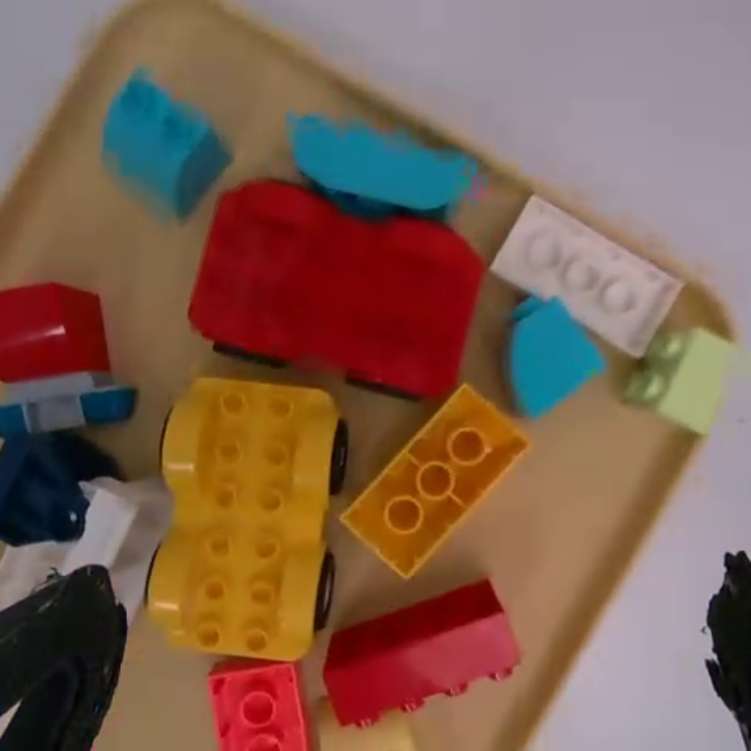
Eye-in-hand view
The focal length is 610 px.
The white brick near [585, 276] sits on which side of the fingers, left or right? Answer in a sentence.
Aligning the TCP with the white brick near [585, 276] requires a shift to the right.
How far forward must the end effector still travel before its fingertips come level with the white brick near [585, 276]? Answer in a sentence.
The remaining forward travel before the fingers are even with the white brick near [585, 276] is 15 centimetres.
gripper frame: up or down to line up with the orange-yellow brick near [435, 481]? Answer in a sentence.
In the tool frame, the vertical direction toward the orange-yellow brick near [435, 481] is down.
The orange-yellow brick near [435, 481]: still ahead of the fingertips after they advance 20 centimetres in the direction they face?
No.
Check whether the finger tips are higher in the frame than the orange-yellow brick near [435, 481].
No.
